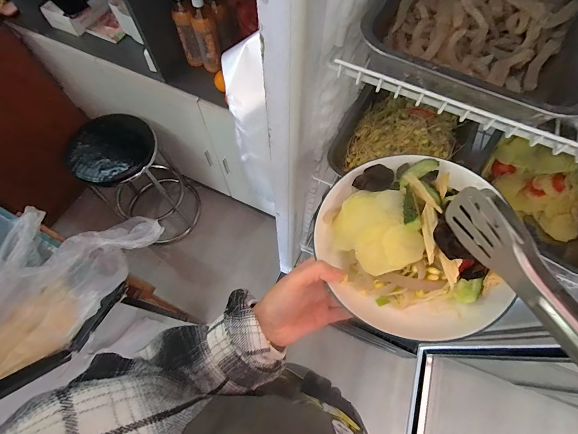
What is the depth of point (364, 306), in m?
0.277
